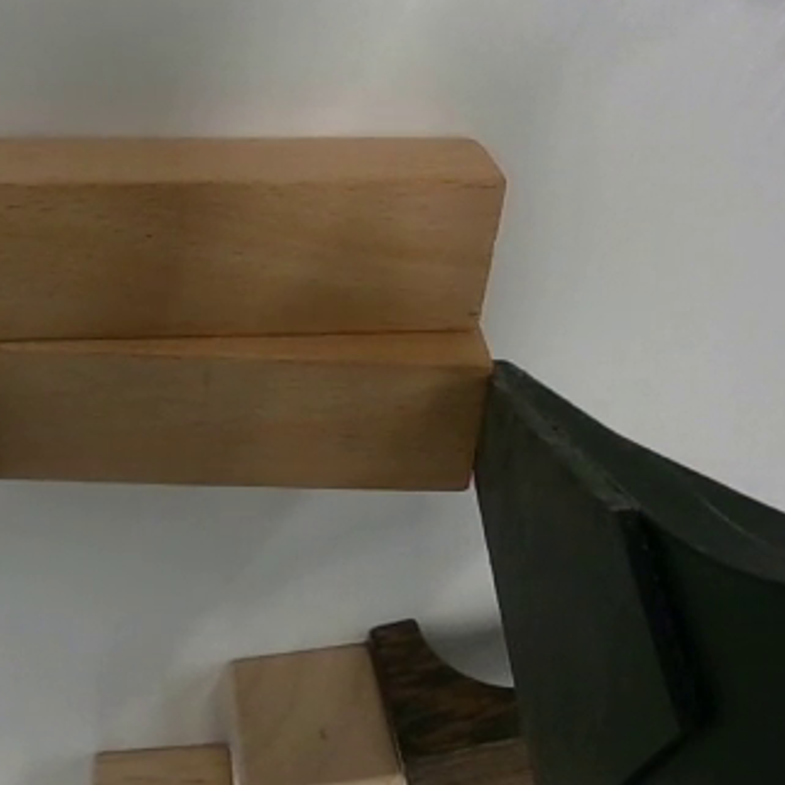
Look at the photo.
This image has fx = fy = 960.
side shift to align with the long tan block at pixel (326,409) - right: 1.5cm
